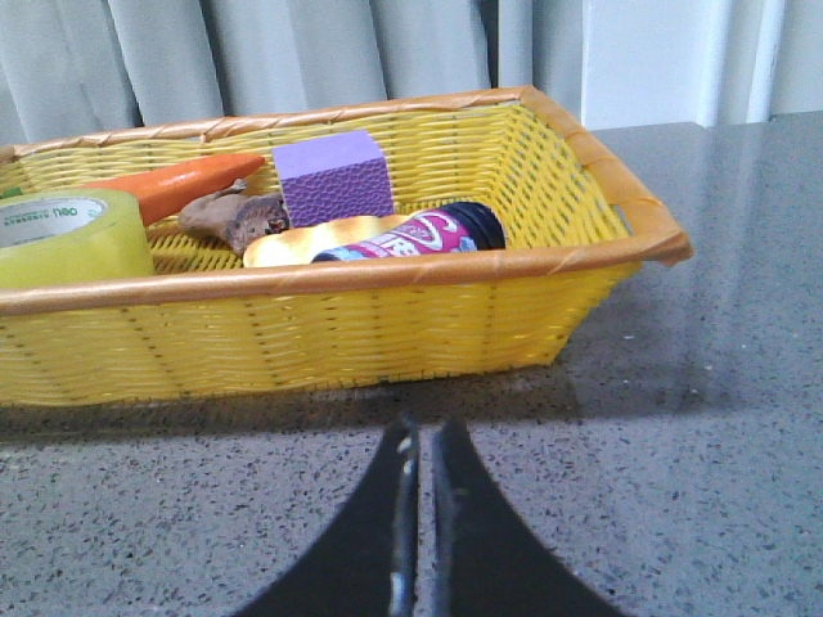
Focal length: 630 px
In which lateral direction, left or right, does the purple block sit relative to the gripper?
Easy: left.
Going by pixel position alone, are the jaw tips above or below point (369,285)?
The jaw tips appear below point (369,285) in the camera image.
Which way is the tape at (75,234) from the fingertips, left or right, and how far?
0.160 m left.
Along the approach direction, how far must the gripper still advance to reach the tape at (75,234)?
The tape at (75,234) is 0.197 m ahead.
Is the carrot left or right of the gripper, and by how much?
0.161 m left, roughly.
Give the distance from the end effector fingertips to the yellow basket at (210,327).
Around 0.123 m to the yellow basket.
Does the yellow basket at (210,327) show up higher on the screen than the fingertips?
Yes.
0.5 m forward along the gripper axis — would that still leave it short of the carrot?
No
